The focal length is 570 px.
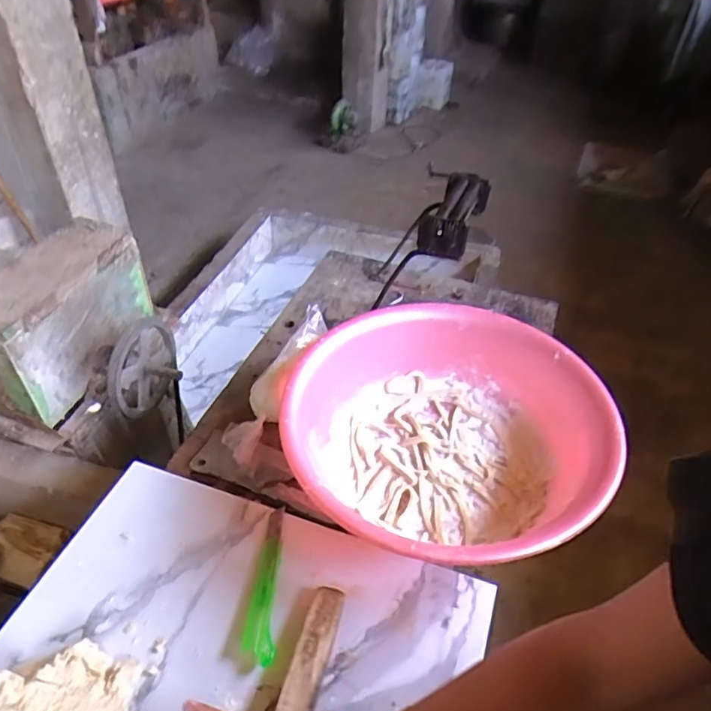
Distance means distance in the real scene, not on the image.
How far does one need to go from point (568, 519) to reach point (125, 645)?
493 mm

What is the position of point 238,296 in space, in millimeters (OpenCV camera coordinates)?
(-518, -259, 2498)

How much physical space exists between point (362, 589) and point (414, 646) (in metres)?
0.083

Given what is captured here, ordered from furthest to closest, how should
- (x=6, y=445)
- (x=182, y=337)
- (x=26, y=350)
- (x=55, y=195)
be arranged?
(x=182, y=337) → (x=55, y=195) → (x=6, y=445) → (x=26, y=350)

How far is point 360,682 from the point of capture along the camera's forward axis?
1.894ft

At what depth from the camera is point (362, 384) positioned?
87.4cm

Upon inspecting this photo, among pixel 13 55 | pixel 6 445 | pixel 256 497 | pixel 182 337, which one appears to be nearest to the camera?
pixel 256 497

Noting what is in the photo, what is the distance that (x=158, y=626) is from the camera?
61.6cm

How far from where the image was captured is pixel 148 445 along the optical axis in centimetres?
118.4

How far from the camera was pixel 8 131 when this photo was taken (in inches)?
66.05

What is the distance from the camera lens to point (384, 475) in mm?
771

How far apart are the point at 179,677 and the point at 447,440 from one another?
442 mm

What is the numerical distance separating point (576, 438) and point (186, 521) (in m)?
0.523

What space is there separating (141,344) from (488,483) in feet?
2.353

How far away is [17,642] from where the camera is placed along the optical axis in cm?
60.6

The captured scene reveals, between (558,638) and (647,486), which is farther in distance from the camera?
(647,486)

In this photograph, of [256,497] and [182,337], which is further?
[182,337]

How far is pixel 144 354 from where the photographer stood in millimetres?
1115

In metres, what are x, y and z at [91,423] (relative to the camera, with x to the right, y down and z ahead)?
(-0.507, 0.131, 1.083)

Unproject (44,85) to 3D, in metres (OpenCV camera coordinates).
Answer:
(-0.881, -0.764, 1.602)

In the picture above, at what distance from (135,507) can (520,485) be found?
0.509 metres

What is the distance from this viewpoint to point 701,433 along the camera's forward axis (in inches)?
67.57

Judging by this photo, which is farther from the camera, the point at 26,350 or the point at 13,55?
the point at 13,55
